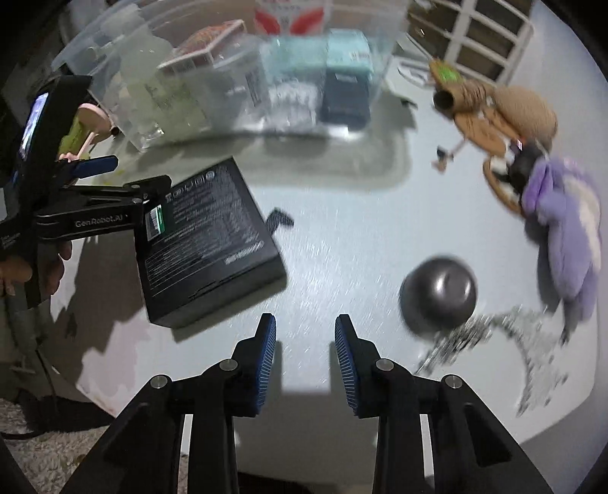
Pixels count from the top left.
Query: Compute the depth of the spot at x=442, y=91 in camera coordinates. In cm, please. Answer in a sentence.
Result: Looking through the camera, the spot at x=442, y=91 is about 23.9 centimeters away.
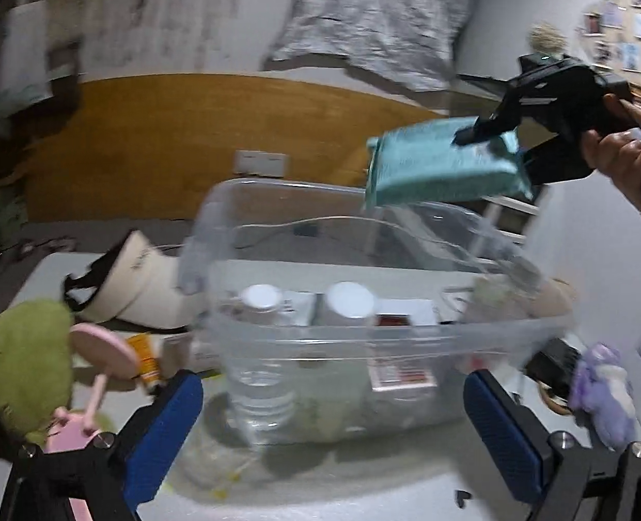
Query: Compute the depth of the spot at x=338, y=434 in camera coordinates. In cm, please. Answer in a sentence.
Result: Looking through the camera, the spot at x=338, y=434 is about 30.3 centimeters away.
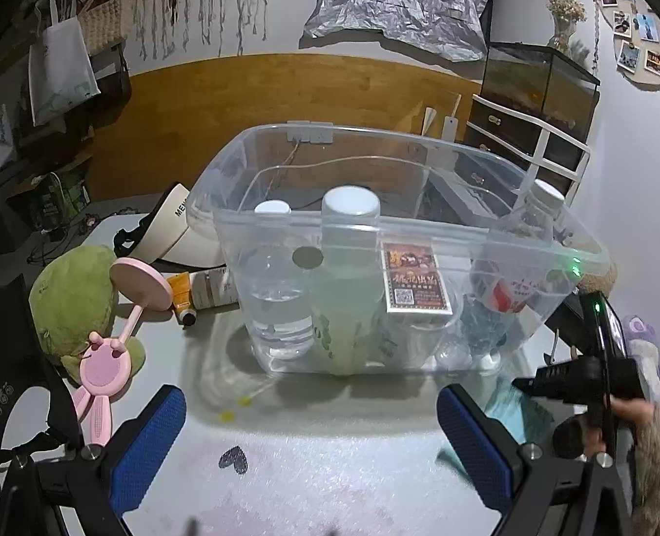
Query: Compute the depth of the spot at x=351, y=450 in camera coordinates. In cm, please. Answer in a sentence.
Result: Looking through the camera, the spot at x=351, y=450 is about 25.3 centimeters away.
